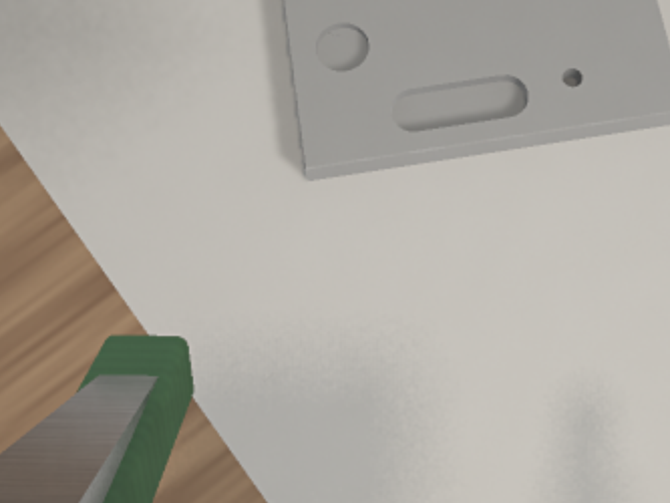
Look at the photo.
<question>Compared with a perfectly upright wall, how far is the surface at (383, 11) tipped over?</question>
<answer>90 deg</answer>
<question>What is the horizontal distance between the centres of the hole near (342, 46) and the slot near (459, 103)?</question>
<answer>3.6cm</answer>
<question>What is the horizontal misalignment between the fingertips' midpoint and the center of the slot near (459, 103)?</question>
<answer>8.5cm</answer>
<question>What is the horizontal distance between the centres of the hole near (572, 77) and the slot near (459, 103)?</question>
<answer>3.1cm</answer>
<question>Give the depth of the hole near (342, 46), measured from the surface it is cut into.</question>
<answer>0.3cm</answer>
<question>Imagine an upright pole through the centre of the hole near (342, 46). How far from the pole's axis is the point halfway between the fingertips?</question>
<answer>10.7cm</answer>
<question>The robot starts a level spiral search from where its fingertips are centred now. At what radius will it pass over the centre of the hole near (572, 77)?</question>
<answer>9.6cm</answer>
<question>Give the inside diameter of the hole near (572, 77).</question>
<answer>0.5cm</answer>
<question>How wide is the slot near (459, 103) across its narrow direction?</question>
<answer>1.2cm</answer>
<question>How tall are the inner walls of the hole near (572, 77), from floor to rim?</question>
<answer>0.6cm</answer>
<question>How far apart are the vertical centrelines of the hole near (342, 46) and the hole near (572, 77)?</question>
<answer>6.2cm</answer>
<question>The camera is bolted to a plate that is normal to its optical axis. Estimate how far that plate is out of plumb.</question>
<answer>75 deg</answer>
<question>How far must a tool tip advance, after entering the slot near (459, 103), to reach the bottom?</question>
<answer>0.4cm</answer>
